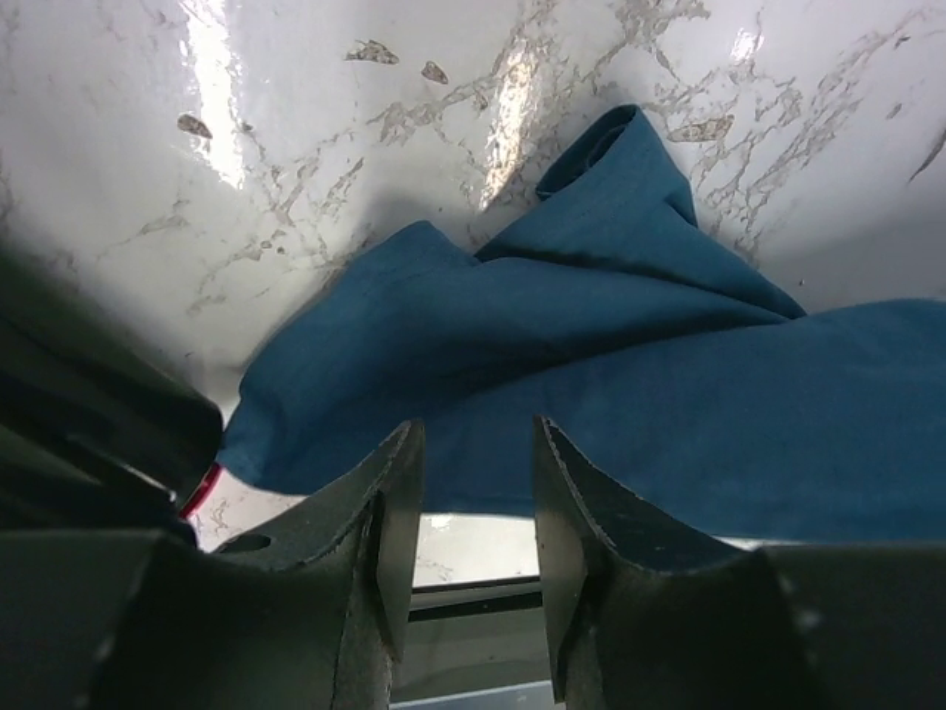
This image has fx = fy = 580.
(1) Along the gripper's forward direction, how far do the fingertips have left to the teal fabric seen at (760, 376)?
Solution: Approximately 5.5 centimeters.
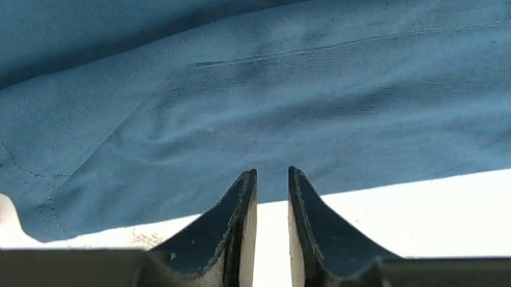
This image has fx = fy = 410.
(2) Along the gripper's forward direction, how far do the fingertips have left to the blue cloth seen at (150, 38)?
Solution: Approximately 4.9 centimeters.
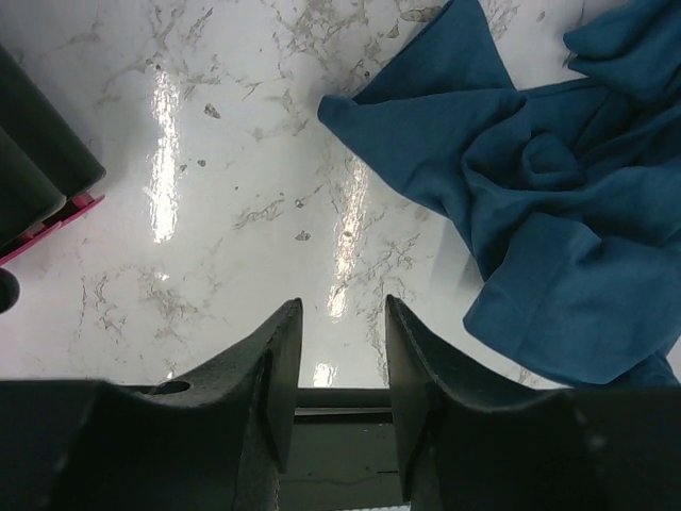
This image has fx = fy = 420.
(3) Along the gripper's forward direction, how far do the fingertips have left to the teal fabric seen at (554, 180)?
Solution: Approximately 13.1 centimeters.
